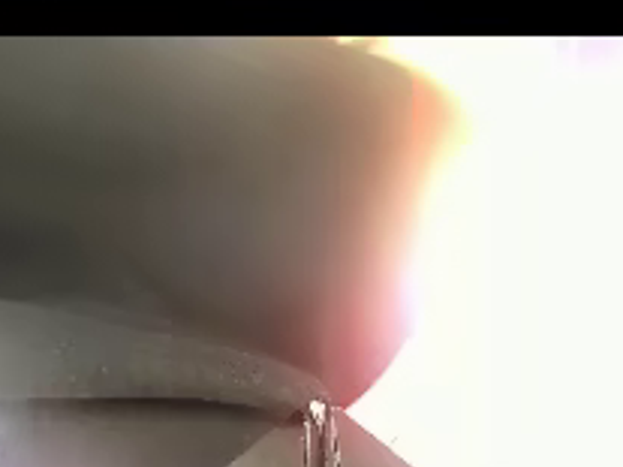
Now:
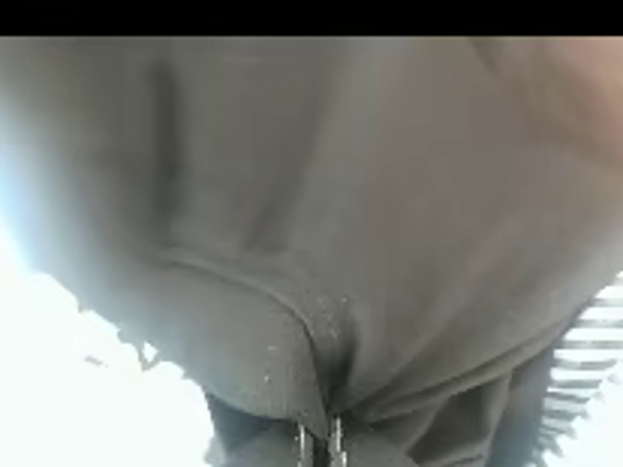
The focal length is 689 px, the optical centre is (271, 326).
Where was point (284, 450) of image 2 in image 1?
on the gripper
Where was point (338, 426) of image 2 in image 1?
on the gripper
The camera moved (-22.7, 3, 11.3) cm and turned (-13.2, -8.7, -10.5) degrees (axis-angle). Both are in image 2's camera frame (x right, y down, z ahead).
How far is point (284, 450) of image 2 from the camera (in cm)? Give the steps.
Same point in image 1: it moves with the camera, so can't triangulate
Depth by eye ≈ 13.5 cm
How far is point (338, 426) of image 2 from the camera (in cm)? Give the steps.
Same point in image 1: it moves with the camera, so can't triangulate
Depth by eye ≈ 15.0 cm
